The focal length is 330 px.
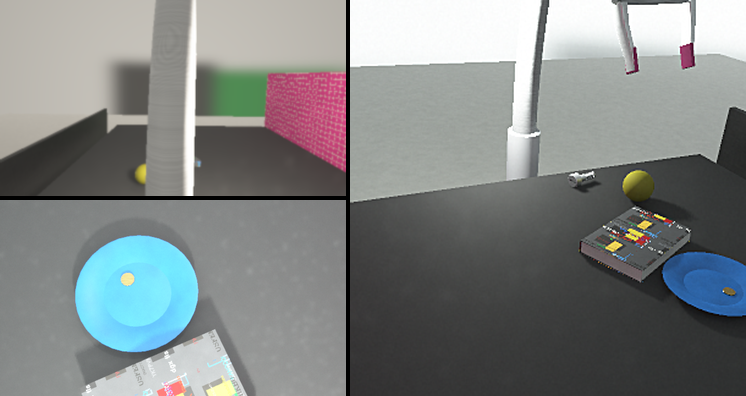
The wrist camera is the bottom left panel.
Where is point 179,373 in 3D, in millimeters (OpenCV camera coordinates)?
(8, 94, 406)

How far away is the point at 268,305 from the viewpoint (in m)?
0.456

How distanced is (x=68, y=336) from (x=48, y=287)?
81 mm

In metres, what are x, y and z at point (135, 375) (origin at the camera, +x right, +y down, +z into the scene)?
(-0.046, 0.097, 0.407)

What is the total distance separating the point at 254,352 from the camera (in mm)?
436

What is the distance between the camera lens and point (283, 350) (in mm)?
436

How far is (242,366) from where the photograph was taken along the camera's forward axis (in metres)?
0.431

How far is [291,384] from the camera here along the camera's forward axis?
422mm

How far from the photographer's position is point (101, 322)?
44.5 cm

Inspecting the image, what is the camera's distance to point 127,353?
17.38 inches

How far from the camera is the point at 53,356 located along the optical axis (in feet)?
1.454

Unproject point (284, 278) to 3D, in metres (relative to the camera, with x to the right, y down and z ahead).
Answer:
(0.157, -0.026, 0.468)

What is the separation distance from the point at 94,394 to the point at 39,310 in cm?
15.1

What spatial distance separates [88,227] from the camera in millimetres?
505
